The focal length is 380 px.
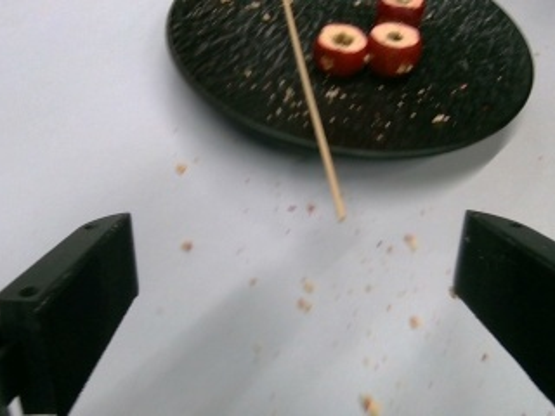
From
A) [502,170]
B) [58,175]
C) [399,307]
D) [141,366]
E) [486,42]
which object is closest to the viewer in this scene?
[141,366]

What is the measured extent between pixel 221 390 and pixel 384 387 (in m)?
0.058

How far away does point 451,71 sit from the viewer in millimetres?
222

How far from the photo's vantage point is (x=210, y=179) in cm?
17.9

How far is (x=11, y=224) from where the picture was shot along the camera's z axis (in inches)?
6.15

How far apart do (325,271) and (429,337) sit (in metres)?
0.046

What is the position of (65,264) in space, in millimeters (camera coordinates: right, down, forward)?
(-40, 11, 68)

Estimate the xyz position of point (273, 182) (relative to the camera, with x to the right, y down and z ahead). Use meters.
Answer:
(-0.002, -0.012, 0.181)

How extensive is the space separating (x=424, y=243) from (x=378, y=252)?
0.071ft

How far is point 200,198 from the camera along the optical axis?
17.3 cm

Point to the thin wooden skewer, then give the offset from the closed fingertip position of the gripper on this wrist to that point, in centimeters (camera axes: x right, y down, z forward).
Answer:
(309, 97), offset (1.3, -6.5, 8.3)

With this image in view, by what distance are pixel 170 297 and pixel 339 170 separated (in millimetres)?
100

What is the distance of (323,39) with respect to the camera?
0.205m

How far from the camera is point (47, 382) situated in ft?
0.198

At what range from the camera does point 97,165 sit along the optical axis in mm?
178

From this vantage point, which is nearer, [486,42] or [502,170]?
[502,170]

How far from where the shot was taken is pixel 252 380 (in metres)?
0.132
